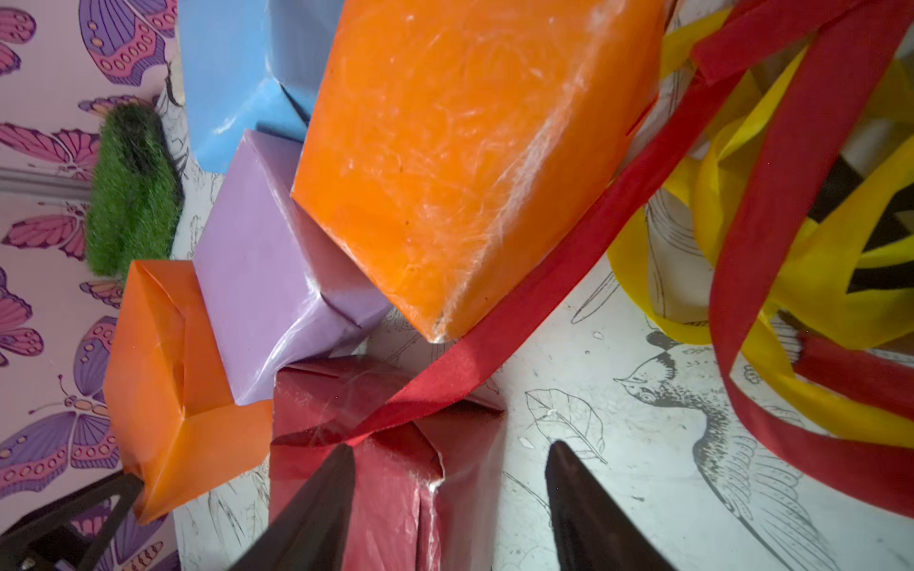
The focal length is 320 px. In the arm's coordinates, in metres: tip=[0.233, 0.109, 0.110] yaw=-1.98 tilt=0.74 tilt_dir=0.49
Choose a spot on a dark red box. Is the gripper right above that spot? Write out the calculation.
Dark red box: pixel (396, 495)
Where the gripper would land: (559, 372)
Error right in the image ≈ -0.050 m
Error up in the image ≈ -0.045 m
Image right, in the arm's axes = (cos(yaw), sin(yaw)) = (cos(-1.98), sin(-1.98)) = (-0.398, -0.917)
Image up, in the arm's axes = (-sin(yaw), cos(yaw)) = (0.917, -0.398)
Move = error right × image right + error up × image up = -0.050 × (-0.398, -0.917) + (-0.045) × (0.917, -0.398) = (-0.021, 0.064) m
Target = tip + move = (0.233, 0.109) + (-0.021, 0.064) = (0.212, 0.173) m
Distance to move = √((-0.021)² + 0.064²) = 0.067 m
Lined up (within 0.02 m)? 0.067 ≥ 0.02, so no
